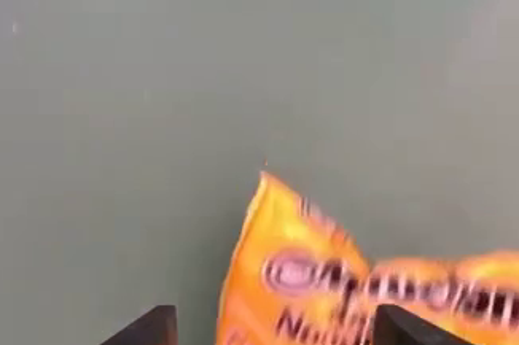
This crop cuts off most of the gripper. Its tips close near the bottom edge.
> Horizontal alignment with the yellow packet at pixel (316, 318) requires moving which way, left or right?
right
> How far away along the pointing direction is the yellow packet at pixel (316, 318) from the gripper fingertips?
approximately 0.058 meters
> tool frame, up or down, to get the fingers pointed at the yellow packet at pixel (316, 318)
down
